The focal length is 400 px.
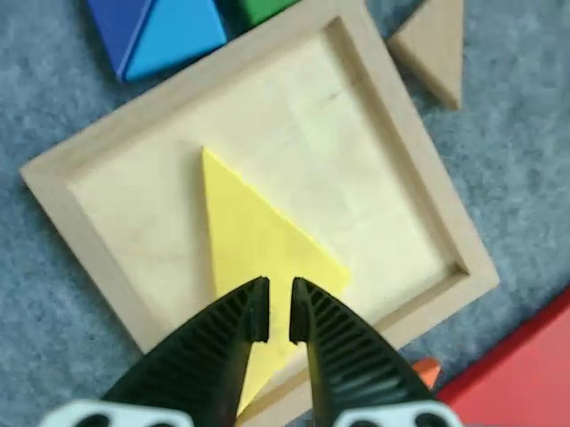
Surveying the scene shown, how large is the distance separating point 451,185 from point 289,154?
5.8 centimetres

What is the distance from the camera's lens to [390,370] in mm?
85

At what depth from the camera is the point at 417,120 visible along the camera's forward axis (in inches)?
5.41

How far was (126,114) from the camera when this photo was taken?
0.413 feet

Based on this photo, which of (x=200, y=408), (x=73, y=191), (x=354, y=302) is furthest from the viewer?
(x=354, y=302)

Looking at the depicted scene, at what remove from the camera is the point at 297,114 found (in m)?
0.140

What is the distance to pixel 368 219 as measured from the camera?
0.146m

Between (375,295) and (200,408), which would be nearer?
(200,408)

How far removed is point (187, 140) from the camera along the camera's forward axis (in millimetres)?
136

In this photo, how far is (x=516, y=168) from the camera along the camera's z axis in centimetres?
15.4

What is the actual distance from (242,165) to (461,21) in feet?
0.289

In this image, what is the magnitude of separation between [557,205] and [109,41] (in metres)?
0.170

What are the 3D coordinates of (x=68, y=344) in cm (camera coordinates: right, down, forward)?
(-7.9, 4.5, 14.0)

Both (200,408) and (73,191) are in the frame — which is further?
(73,191)

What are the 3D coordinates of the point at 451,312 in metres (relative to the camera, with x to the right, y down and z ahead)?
(0.057, 0.036, 0.148)

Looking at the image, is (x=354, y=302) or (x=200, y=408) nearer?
(x=200, y=408)

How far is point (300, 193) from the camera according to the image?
0.143m

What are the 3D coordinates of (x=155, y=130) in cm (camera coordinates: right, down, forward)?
(-4.6, -2.8, 13.3)

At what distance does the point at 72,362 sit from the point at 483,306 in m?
0.153

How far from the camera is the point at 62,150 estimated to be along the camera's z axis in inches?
4.89

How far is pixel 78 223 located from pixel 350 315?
8.9 centimetres

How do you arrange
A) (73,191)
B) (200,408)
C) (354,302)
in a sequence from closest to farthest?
(200,408) → (73,191) → (354,302)
